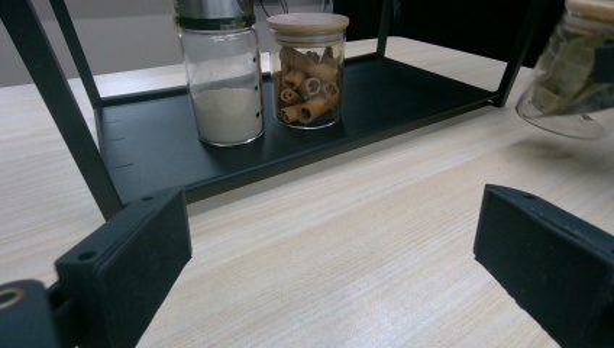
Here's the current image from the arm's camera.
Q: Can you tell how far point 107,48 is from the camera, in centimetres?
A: 147.4 centimetres
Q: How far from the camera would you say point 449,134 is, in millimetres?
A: 318 millimetres
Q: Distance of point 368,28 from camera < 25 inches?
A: no
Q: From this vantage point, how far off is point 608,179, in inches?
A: 10.0 inches
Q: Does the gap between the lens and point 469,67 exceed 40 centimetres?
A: yes
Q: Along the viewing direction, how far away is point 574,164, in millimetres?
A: 271 millimetres
